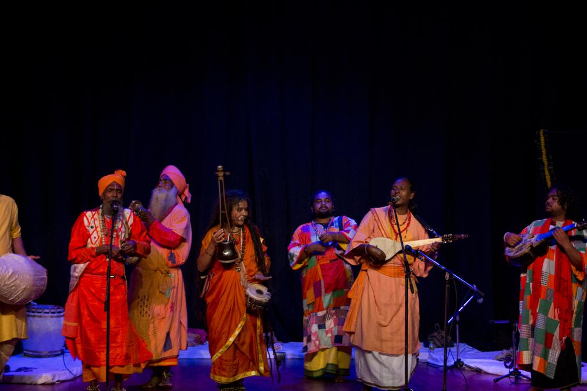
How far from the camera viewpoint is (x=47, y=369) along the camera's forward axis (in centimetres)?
756

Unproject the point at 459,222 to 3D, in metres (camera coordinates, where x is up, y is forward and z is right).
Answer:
(-0.36, 9.53, 2.18)

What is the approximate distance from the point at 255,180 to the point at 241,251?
9.97 ft

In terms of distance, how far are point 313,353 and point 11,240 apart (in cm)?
322

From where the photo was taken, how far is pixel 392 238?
661 cm

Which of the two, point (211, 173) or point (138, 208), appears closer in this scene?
point (138, 208)

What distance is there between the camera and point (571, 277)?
6764 millimetres

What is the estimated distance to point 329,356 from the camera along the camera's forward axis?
759 cm

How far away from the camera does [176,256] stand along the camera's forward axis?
284 inches

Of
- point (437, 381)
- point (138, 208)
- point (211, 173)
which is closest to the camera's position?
point (138, 208)

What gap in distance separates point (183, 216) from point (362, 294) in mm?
1971

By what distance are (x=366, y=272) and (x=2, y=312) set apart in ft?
10.7

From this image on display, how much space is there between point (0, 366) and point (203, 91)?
4.51 m

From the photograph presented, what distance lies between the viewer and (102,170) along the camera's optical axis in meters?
9.32

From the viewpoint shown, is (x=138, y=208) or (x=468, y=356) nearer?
(x=138, y=208)

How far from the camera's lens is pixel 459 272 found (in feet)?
31.1

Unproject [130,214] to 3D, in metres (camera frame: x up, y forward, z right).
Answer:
(-0.17, 6.52, -1.47)

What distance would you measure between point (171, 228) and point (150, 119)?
2.69m

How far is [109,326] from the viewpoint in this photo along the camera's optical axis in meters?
5.77

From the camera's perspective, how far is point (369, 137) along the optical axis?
9.60m

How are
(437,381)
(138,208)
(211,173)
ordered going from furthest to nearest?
(211,173) > (437,381) > (138,208)

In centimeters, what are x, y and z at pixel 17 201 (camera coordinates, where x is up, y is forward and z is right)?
(-8, 916, -352)

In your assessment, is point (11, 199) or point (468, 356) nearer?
point (11, 199)
